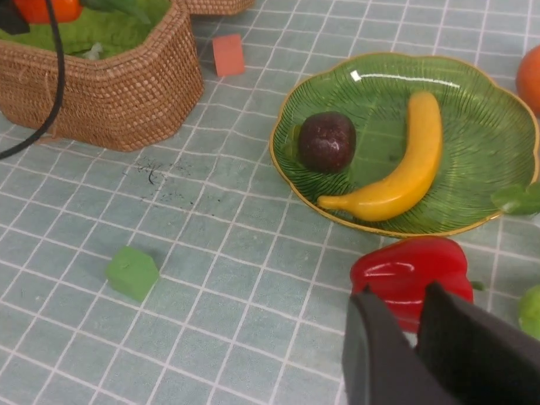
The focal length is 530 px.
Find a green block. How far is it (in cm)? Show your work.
Location: (132, 271)
Opposite edges: (112, 259), (153, 286)
Apparent size = √((153 − 112)² + (286 − 259)²) = 49 px
Actual size ≈ 4.9 cm
Depth = focal length × actual size ÷ apparent size = 530 × 4.9 ÷ 49 = 53.0 cm
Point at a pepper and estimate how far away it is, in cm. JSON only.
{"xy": [409, 269], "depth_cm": 41.4}
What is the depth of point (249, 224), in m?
0.55
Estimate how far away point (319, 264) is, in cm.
50.4
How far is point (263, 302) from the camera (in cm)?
49.3
